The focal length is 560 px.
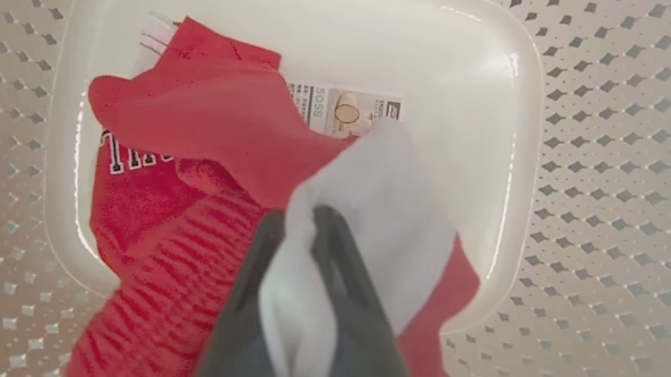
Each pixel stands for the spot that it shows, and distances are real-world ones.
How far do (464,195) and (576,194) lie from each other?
57 mm

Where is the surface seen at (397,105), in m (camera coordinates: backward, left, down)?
(-0.300, -0.033, -0.044)

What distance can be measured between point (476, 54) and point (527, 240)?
10.6 cm

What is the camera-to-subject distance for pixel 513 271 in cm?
31.6

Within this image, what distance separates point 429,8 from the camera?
294 millimetres

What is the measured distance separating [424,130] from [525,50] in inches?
2.71

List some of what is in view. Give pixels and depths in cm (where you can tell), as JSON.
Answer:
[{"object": "basket", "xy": [613, 27]}, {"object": "paper label", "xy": [349, 108], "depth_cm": 29.6}, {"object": "red garment", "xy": [172, 251]}]

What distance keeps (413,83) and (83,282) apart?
0.190m

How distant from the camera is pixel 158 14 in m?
0.294

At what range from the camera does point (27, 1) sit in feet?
0.700

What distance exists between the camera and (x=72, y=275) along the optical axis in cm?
23.1

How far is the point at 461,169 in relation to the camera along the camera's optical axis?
1.027 feet

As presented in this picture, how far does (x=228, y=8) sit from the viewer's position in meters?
0.297

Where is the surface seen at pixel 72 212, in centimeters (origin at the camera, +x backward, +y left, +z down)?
(-25.3, 12.2, 1.1)

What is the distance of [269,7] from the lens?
11.62 inches
